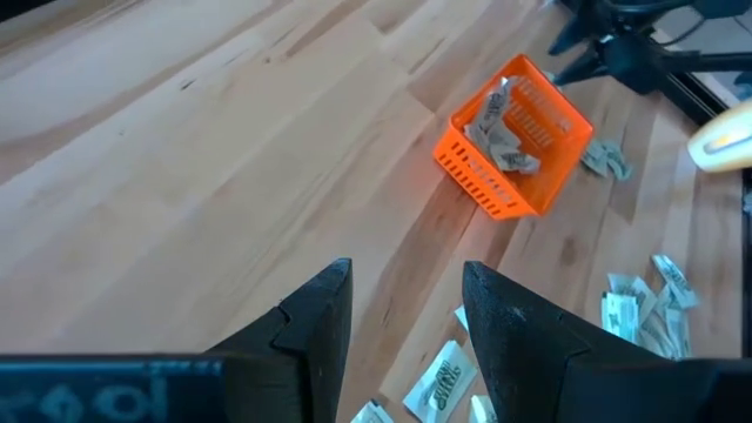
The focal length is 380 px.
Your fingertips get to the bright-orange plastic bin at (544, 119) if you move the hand 17 cm right, 1 cm up and 32 cm forward.
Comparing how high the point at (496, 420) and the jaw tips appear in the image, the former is lower.
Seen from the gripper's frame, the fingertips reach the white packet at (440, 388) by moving 4 cm right, 16 cm down and 13 cm forward.
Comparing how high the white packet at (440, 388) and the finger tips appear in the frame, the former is lower.
